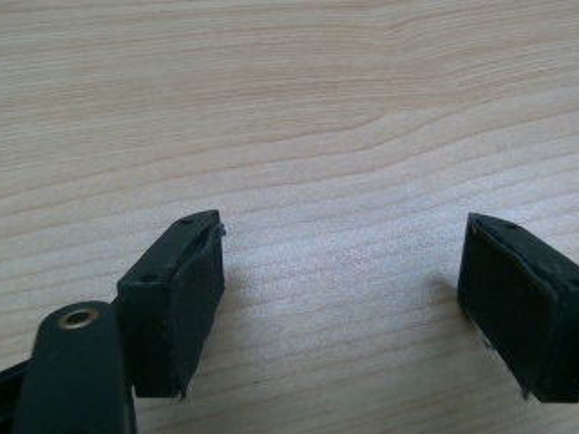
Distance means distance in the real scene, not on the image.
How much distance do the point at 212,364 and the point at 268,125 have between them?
3.20 inches

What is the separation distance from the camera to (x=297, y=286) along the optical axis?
4.47 inches

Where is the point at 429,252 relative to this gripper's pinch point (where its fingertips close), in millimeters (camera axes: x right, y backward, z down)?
(29, -4, 3)

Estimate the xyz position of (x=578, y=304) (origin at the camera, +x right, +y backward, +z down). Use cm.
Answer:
(4.7, -6.2, 1.4)

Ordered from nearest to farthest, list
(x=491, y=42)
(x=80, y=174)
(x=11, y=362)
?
(x=11, y=362) < (x=80, y=174) < (x=491, y=42)

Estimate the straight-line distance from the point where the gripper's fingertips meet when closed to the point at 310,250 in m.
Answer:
0.01

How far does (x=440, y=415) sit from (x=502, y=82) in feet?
0.40

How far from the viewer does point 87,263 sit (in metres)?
0.12

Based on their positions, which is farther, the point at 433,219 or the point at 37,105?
the point at 37,105

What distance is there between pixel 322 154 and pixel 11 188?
0.10m

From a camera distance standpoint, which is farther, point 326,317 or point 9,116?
point 9,116

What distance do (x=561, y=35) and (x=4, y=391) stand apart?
0.21 m

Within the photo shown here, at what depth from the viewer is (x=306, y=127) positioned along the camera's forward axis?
140mm

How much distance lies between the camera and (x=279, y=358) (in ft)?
0.34

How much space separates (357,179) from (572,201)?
7.0 centimetres

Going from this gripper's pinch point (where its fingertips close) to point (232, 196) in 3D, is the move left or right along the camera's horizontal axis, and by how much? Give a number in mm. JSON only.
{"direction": "left", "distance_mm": 32}

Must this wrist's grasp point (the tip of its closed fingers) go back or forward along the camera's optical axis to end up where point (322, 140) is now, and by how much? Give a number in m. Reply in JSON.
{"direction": "forward", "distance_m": 0.024}

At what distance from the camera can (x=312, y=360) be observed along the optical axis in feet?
0.34

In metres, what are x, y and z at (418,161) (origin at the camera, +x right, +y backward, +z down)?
(0.044, -0.132, -0.019)

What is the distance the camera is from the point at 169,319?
0.07 m

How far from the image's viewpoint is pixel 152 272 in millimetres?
68

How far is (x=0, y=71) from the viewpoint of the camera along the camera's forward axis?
156 mm

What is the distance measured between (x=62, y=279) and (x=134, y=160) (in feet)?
0.14

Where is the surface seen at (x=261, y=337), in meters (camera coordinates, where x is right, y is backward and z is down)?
(-0.008, -0.107, 0.033)

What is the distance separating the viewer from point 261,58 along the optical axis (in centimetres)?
15.7

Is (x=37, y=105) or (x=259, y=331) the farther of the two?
(x=37, y=105)

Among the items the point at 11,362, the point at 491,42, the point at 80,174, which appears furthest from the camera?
the point at 491,42
